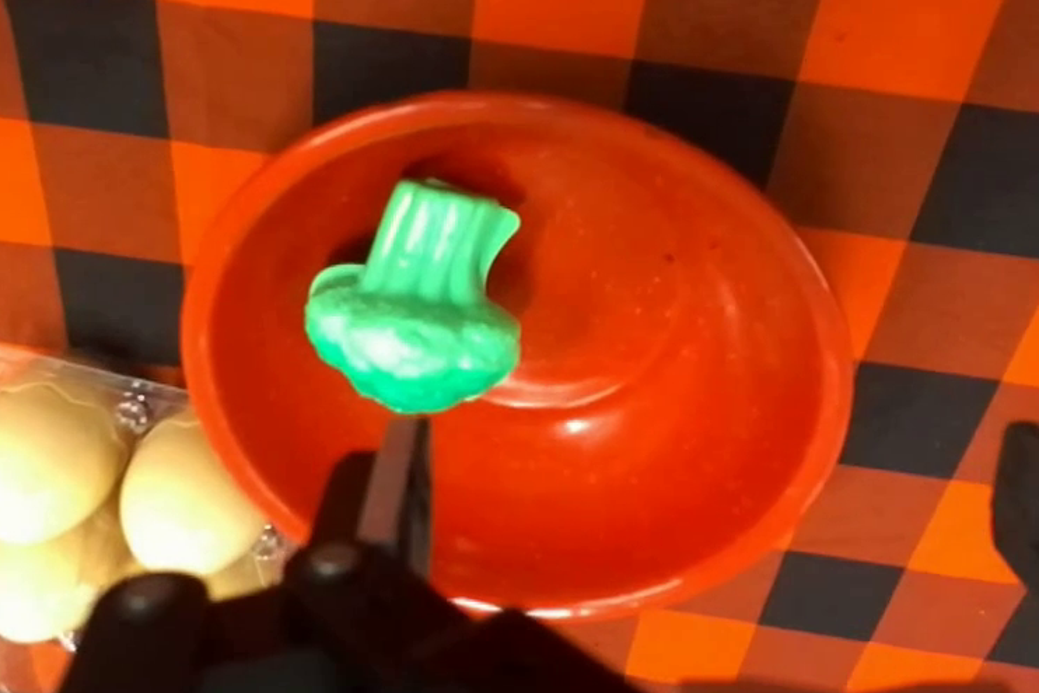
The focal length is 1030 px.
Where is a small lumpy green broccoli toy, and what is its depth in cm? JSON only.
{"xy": [410, 333], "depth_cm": 24.8}
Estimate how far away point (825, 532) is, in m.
0.34
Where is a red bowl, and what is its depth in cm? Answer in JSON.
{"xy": [635, 466], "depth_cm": 30.1}
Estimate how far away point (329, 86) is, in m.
0.27
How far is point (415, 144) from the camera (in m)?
0.26
